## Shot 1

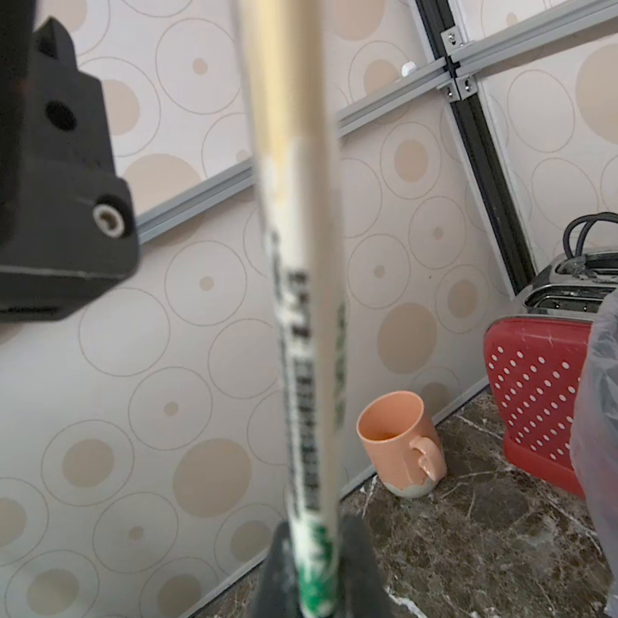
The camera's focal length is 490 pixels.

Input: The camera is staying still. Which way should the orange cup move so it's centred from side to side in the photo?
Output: left
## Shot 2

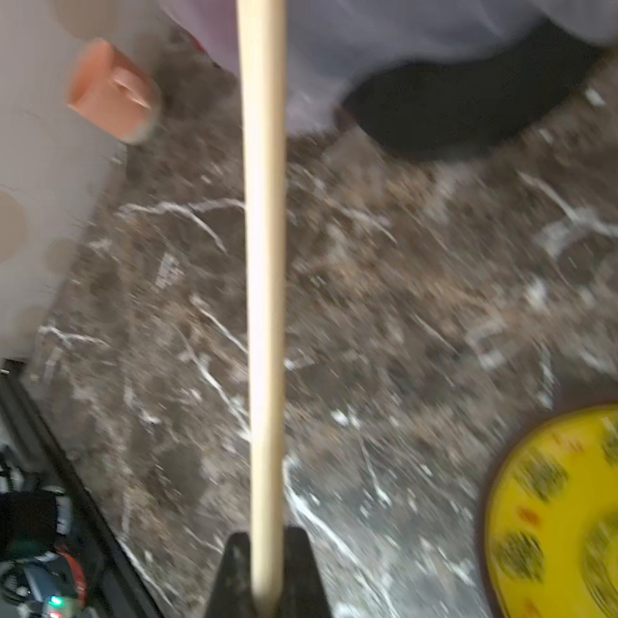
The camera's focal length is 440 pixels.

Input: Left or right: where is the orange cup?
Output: left
